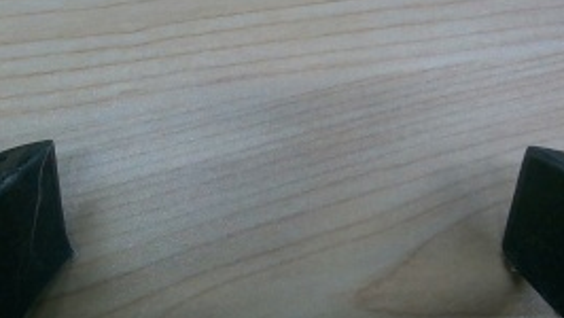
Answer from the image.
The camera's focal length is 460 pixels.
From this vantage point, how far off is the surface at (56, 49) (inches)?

about 4.4 in

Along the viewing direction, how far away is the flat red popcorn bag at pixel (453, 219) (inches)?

no flat red popcorn bag in view

